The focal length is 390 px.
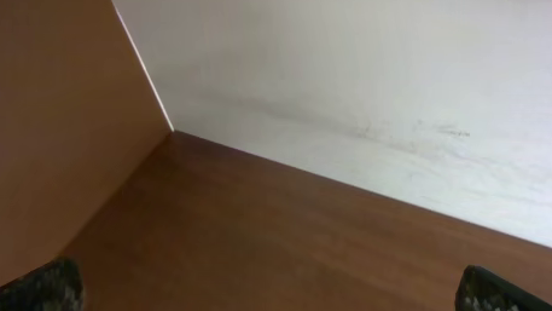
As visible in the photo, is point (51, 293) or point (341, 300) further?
point (341, 300)

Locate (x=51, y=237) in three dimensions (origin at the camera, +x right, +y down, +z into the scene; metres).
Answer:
(-0.362, 0.132, 0.633)

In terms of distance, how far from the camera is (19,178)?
1.853 feet

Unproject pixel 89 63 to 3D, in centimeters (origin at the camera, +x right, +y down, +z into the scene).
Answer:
(-29.7, -14.7, 62.0)

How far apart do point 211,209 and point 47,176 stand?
10.22 inches

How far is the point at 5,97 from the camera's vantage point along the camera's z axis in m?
0.520

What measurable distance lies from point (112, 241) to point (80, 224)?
0.073 m

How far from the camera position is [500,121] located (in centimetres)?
44.7

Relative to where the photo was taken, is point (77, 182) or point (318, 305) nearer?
point (318, 305)

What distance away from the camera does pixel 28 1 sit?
51.7 cm

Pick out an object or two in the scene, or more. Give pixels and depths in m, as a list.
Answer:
- white wall [434,84]: 0.452 m

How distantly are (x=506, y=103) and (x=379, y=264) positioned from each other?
0.278 m

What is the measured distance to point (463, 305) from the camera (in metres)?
0.097

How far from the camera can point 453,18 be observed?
1.269 feet

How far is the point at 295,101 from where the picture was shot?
0.589 metres

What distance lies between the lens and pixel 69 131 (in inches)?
24.26

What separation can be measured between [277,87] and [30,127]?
0.361 metres

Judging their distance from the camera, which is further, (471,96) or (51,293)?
(471,96)
